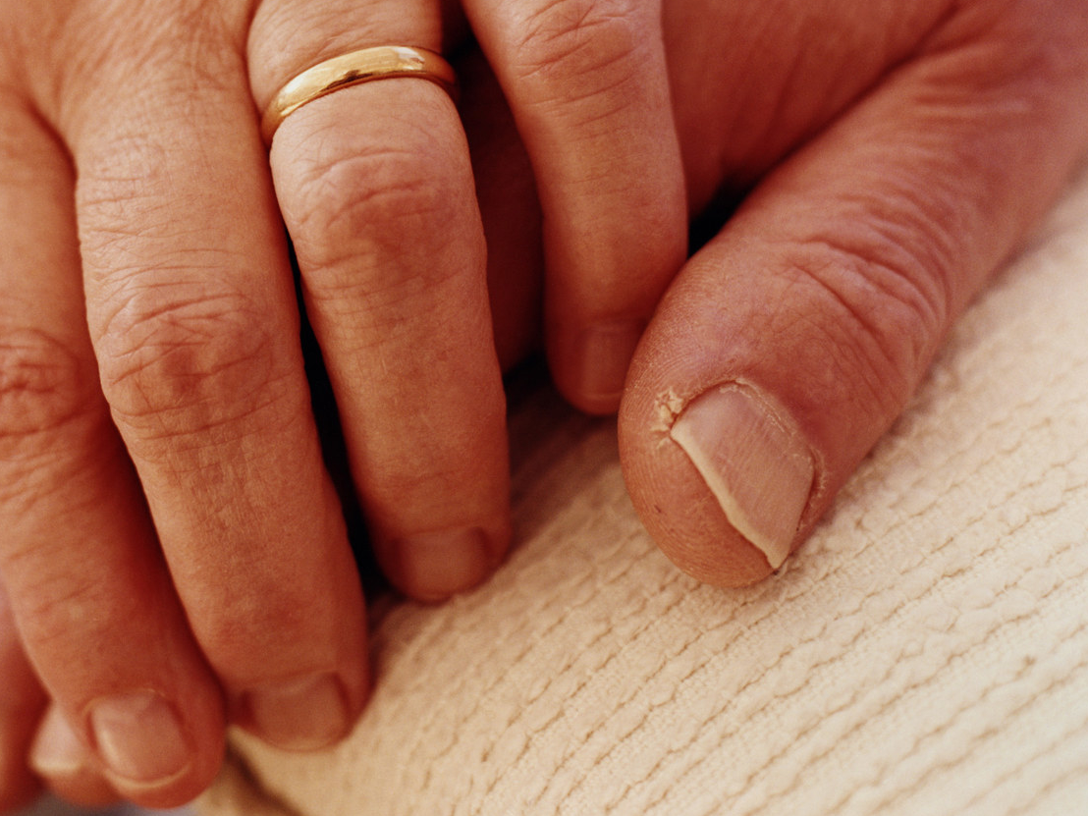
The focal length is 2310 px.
the gold wedding ring near column 351, row 77 camera range (cm) = 25.1
the gold wedding ring near column 351, row 77 estimated length (cm) = 2.0
